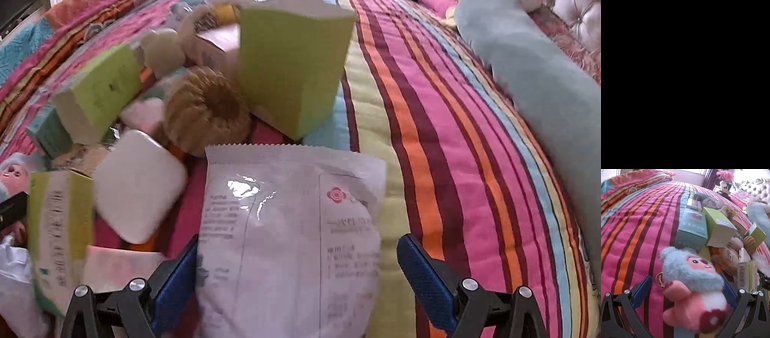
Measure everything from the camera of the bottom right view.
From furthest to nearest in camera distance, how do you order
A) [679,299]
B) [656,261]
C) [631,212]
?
[631,212]
[656,261]
[679,299]

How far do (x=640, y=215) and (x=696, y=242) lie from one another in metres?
0.174

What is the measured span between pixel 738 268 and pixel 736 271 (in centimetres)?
1.5

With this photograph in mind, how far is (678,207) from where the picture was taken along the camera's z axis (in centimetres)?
24.3

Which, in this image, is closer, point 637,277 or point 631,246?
point 637,277

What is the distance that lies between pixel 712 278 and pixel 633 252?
131 millimetres

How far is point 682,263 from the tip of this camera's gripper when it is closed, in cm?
5.5

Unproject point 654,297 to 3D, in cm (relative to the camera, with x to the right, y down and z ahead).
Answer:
(-4.3, 6.1, 9.1)

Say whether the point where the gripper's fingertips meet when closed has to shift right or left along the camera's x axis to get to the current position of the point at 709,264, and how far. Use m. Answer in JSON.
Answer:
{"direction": "right", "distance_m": 0.031}

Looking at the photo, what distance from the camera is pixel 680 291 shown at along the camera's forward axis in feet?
0.210

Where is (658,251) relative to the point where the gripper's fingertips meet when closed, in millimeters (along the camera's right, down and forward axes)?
(-45, -38, 3)

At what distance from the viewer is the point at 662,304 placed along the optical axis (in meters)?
0.089

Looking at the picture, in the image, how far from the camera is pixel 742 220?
40.4cm

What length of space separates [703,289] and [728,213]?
0.272 m

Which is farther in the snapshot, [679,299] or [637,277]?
[637,277]

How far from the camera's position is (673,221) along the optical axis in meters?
0.190

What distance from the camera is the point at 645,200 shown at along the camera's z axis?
0.788 feet

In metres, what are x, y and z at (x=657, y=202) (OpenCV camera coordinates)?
(-0.102, -0.189, 0.240)

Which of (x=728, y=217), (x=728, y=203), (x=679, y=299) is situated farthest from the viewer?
(x=728, y=203)

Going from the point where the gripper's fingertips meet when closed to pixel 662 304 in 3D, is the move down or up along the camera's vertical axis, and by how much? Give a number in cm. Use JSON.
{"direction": "down", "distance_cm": 3.4}

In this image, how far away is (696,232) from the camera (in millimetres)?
115

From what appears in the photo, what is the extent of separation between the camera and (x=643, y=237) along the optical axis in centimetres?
14.2

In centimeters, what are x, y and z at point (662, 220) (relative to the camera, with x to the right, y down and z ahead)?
(-5.7, -8.5, 18.5)

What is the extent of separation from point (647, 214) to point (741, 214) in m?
0.739

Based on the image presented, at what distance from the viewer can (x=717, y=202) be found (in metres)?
0.250

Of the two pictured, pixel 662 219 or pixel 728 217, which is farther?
pixel 728 217

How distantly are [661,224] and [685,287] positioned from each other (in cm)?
15.7
